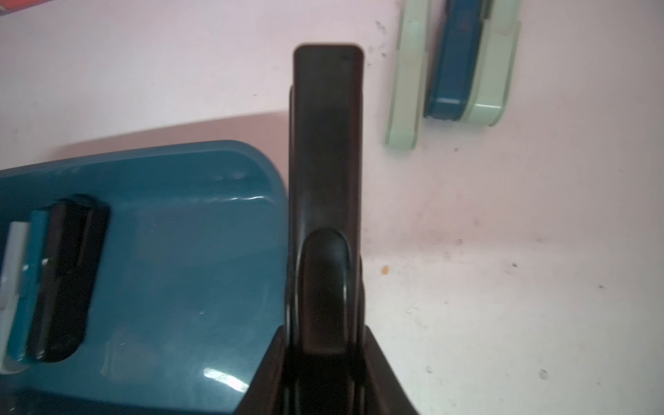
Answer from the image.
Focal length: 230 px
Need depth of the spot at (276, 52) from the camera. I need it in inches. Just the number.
10.0
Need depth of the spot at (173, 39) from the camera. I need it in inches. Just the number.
11.3
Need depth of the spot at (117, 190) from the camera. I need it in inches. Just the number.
9.5
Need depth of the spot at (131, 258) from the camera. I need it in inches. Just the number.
9.6
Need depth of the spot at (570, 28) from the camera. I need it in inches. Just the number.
7.9
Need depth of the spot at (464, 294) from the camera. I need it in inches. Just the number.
7.2
